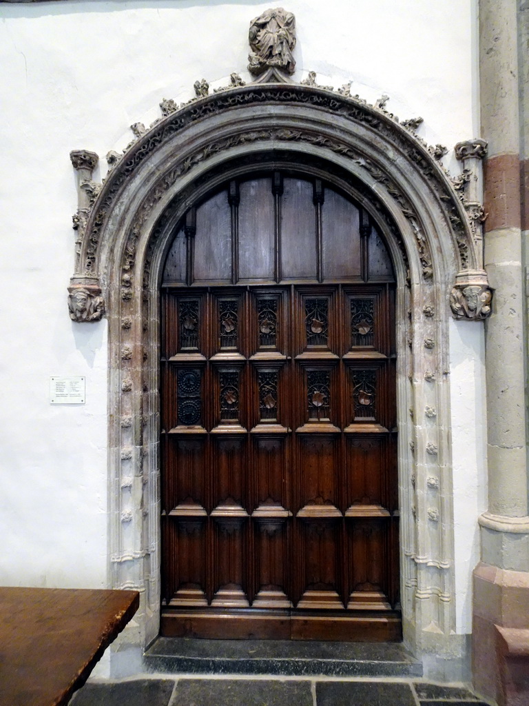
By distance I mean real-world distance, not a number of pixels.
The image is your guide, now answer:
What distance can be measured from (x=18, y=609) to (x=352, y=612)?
1964 millimetres

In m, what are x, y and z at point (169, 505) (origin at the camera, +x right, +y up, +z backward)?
(-0.64, -1.03, -2.83)

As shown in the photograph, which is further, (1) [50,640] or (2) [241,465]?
(2) [241,465]

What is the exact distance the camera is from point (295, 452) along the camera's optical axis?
9.16ft

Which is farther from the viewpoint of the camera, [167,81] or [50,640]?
[167,81]

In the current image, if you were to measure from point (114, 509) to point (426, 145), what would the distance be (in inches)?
114

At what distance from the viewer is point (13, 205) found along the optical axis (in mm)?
2662

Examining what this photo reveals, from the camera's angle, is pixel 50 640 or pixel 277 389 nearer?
pixel 50 640

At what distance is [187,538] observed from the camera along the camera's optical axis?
2850 millimetres

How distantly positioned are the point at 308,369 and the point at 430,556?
4.43 feet

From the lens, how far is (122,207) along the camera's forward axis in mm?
2613

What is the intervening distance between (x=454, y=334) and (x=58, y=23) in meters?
3.16

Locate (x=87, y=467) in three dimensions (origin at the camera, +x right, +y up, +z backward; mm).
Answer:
(-1099, -710, -2590)

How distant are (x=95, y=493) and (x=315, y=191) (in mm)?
2407

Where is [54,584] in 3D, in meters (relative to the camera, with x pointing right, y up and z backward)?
(-1.29, -1.42, -2.56)

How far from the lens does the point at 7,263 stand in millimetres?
2654

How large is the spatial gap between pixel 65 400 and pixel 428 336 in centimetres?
228

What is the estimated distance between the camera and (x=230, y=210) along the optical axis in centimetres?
287

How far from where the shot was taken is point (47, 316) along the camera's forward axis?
2.63 meters

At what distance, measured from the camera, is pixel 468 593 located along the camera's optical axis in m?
2.45

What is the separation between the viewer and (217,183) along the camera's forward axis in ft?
9.18
